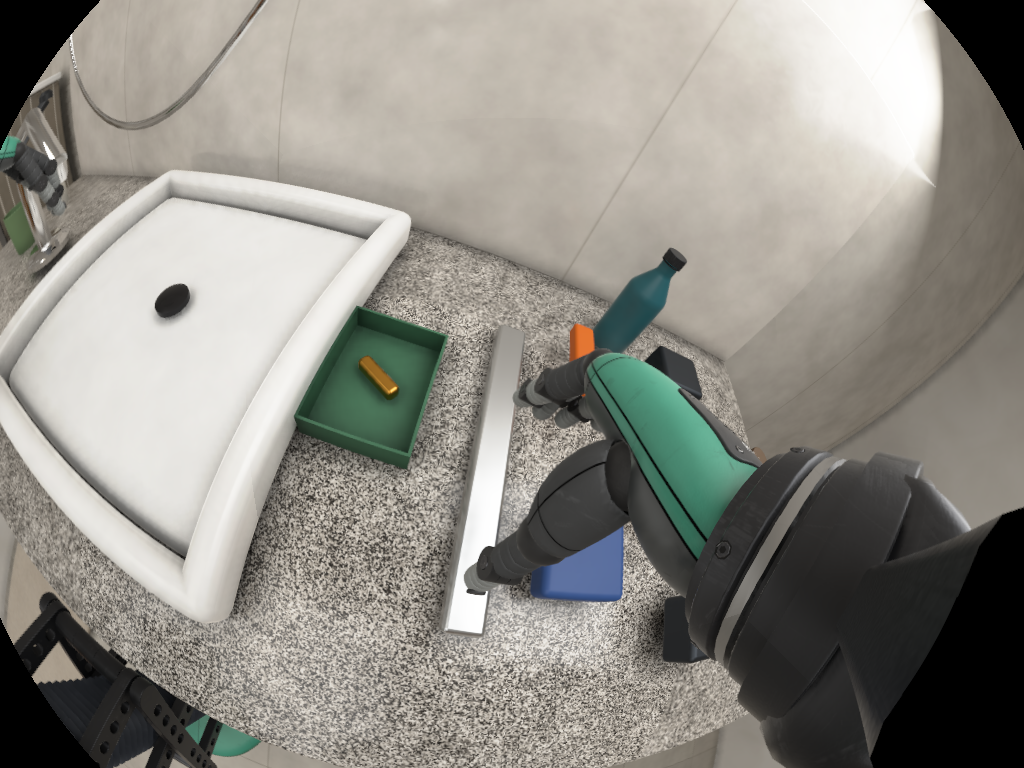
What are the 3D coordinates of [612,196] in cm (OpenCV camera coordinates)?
(16.0, -29.9, 46.8)

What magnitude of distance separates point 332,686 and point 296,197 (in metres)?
0.643

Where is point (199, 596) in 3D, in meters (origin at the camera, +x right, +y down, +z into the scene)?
(-0.227, 0.155, 0.135)

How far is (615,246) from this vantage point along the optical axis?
53.9 centimetres

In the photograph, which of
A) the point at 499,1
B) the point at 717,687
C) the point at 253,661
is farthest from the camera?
the point at 717,687

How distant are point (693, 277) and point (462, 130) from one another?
1.570ft

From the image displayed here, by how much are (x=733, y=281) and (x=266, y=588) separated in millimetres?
823

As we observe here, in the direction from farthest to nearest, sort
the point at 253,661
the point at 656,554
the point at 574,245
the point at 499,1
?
the point at 574,245 → the point at 499,1 → the point at 253,661 → the point at 656,554

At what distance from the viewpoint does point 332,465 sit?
0.295 m

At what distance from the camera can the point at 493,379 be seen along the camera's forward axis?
1.313 ft

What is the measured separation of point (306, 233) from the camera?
1.407ft

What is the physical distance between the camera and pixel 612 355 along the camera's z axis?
13.1cm

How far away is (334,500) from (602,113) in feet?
1.917

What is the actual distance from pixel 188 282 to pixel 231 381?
0.206 metres

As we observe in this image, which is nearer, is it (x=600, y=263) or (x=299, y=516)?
(x=299, y=516)

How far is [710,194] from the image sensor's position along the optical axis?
1.396 feet

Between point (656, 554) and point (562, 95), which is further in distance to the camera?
point (562, 95)

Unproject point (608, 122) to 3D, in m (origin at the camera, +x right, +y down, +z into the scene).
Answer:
(0.139, -0.377, 0.374)

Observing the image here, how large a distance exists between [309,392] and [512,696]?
1.166 ft

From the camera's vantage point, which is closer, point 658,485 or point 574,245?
point 658,485

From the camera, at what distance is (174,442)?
0.212 m

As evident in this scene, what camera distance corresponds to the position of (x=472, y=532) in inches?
11.45

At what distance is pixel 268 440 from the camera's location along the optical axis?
232mm
